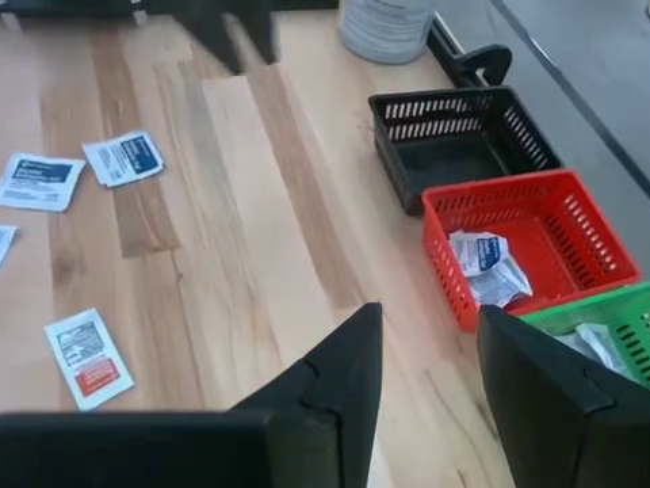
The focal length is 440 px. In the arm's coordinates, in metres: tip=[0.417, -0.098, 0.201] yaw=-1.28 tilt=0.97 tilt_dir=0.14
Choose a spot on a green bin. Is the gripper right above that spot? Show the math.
Green bin: pixel (633, 346)
Going straight down, the gripper lands at: (335, 454)
Offset right in the image ≈ 0.234 m
Offset up in the image ≈ 0.085 m
Image right, in the arm's axes = (cos(yaw), sin(yaw)) = (cos(-1.28), sin(-1.28)) = (0.287, -0.958)
Image up, in the arm's axes = (-sin(yaw), cos(yaw)) = (0.958, 0.287)
Move = offset right × image right + offset up × image up = 0.234 × (0.287, -0.958) + 0.085 × (0.958, 0.287) = (0.149, -0.200) m
Goal = tip + move = (0.417, -0.098) + (0.149, -0.200) = (0.566, -0.298) m
Length of the move = √(0.149² + (-0.200)²) = 0.249 m
Lined up (within 0.02 m)? 0.249 ≥ 0.02, so no
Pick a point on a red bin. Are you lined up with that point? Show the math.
Red bin: pixel (531, 244)
Going straight down, the gripper lands at: (335, 454)
Offset right in the image ≈ 0.168 m
Offset up in the image ≈ 0.181 m
Image right, in the arm's axes = (cos(yaw), sin(yaw)) = (cos(-1.28), sin(-1.28)) = (0.287, -0.958)
Image up, in the arm's axes = (-sin(yaw), cos(yaw)) = (0.958, 0.287)
Move = offset right × image right + offset up × image up = 0.168 × (0.287, -0.958) + 0.181 × (0.958, 0.287) = (0.222, -0.109) m
Goal = tip + move = (0.417, -0.098) + (0.222, -0.109) = (0.639, -0.207) m
Length of the move = √(0.222² + (-0.109)²) = 0.247 m
Lined up (within 0.02 m)? 0.247 ≥ 0.02, so no
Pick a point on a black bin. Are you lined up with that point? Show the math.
Black bin: pixel (463, 136)
Going straight down, the gripper lands at: (335, 454)
Offset right in the image ≈ 0.111 m
Offset up in the image ≈ 0.306 m
Image right, in the arm's axes = (cos(yaw), sin(yaw)) = (cos(-1.28), sin(-1.28)) = (0.287, -0.958)
Image up, in the arm's axes = (-sin(yaw), cos(yaw)) = (0.958, 0.287)
Move = offset right × image right + offset up × image up = 0.111 × (0.287, -0.958) + 0.306 × (0.958, 0.287) = (0.325, -0.019) m
Goal = tip + move = (0.417, -0.098) + (0.325, -0.019) = (0.742, -0.117) m
Length of the move = √(0.325² + (-0.019)²) = 0.326 m
Lined up (within 0.02 m)? 0.326 ≥ 0.02, so no
